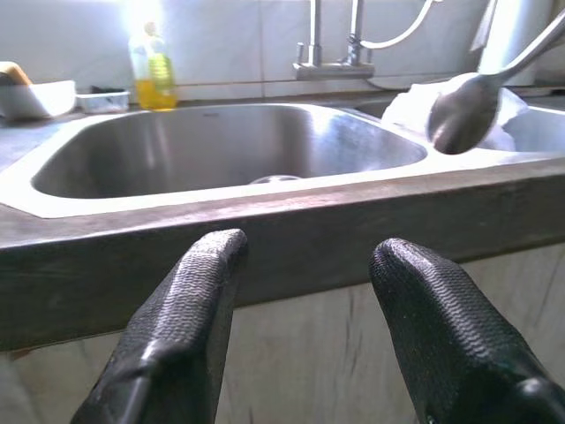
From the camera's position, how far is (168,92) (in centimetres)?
66.3

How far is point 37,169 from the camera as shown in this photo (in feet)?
1.20

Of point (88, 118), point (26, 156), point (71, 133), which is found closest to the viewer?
point (26, 156)

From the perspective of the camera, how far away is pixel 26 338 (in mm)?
255

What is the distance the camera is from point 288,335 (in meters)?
0.33

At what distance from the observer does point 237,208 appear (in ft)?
0.85

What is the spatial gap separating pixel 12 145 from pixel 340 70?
53.7 cm

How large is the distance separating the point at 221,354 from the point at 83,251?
194 mm

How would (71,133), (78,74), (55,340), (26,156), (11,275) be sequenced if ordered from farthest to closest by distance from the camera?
1. (78,74)
2. (71,133)
3. (26,156)
4. (55,340)
5. (11,275)

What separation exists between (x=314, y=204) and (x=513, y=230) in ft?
0.66

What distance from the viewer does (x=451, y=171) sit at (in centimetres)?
31.7

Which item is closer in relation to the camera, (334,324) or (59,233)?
(59,233)

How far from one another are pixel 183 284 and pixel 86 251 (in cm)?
19.4

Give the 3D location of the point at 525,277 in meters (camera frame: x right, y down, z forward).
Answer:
(0.261, 0.074, 0.385)

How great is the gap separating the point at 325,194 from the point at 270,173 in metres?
0.48

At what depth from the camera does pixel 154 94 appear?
65.4 cm

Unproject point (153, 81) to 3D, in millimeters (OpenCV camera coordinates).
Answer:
(-237, -231, 643)

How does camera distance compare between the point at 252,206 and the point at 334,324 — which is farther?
the point at 334,324

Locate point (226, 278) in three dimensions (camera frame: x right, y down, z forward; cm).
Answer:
(-1.2, 1.5, 7.6)

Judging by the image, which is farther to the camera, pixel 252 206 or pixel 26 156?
pixel 26 156

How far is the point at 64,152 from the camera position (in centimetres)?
45.1

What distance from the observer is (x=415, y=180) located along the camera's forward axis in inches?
11.72

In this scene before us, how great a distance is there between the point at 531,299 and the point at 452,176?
8.71 inches
